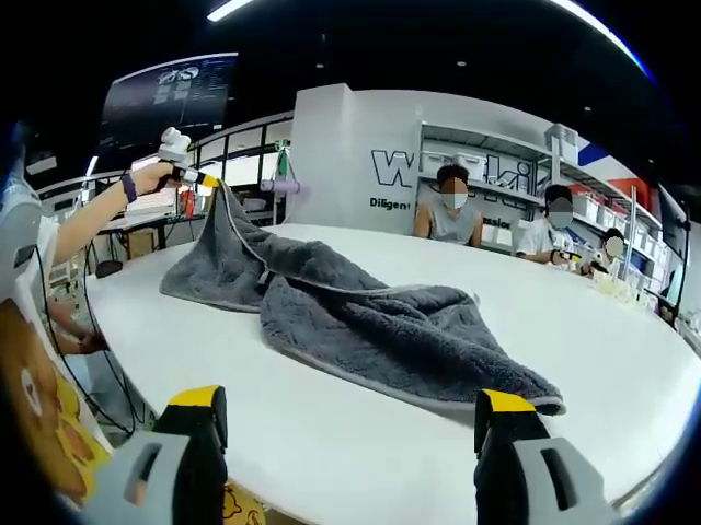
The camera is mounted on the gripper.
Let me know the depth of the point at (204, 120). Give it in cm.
Approx. 55.3 cm.

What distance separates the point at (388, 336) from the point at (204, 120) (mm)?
Approx. 918 mm.

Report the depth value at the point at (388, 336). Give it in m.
Approx. 0.226 m.

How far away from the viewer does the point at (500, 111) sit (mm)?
Approx. 2257 mm.

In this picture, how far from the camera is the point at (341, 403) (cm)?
Approx. 17.2 cm.

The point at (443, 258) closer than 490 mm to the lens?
No.

